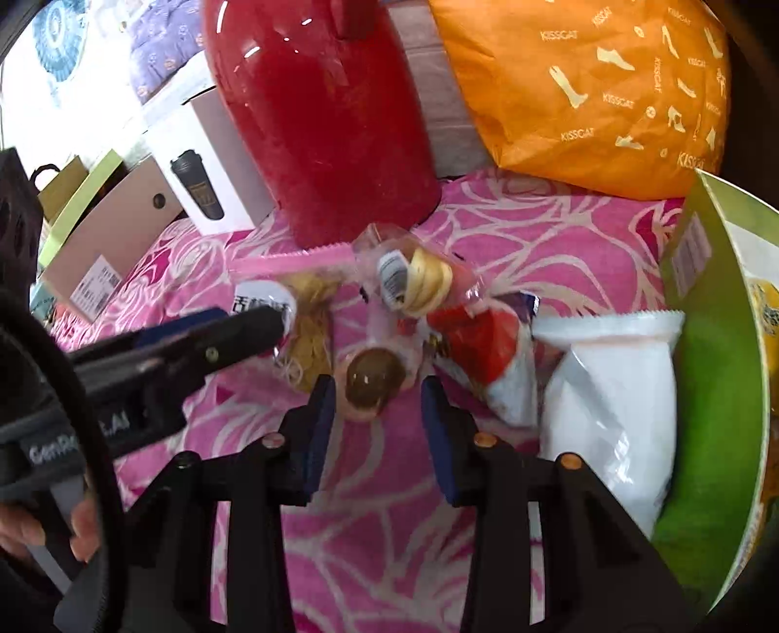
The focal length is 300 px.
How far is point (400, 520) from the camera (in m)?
0.100
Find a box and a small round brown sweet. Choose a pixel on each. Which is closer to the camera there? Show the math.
Box: at (198, 150), depth: about 20.7 cm
Small round brown sweet: at (374, 372), depth: about 13.1 cm
Comparison: 13.1 < 20.7
Closer: small round brown sweet
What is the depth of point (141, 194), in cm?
33.4
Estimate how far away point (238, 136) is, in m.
0.225
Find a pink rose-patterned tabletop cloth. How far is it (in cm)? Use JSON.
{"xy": [377, 552], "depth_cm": 9.3}
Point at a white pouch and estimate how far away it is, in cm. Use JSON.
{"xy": [609, 399], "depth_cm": 7.7}
